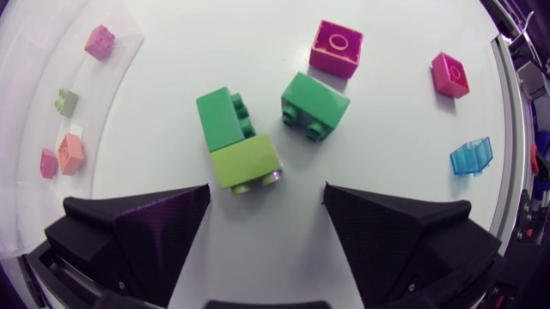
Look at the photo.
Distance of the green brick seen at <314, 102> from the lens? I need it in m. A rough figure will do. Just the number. 0.09
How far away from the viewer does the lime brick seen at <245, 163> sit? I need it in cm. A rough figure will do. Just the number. 9
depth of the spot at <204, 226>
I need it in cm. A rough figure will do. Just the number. 12
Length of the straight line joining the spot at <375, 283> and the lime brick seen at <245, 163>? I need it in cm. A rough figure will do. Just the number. 8
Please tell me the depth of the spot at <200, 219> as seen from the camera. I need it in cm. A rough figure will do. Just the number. 10
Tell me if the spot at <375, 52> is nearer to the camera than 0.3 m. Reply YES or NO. YES
